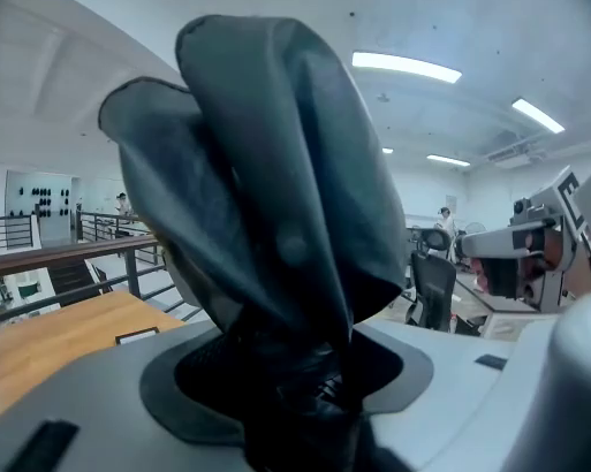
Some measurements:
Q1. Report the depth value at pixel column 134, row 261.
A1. 82.6 centimeters.

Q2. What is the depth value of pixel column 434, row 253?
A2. 101.1 centimeters.

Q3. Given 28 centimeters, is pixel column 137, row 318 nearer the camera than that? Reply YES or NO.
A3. NO.

